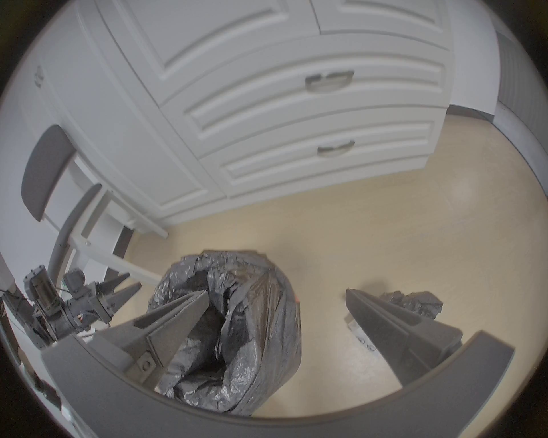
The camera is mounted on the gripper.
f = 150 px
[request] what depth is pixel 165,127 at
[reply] 0.300 meters
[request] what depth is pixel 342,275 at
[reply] 0.352 meters
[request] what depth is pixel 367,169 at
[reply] 0.447 meters
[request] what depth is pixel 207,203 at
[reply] 0.586 meters
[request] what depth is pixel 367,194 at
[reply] 0.450 meters
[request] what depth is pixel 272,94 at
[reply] 0.268 meters
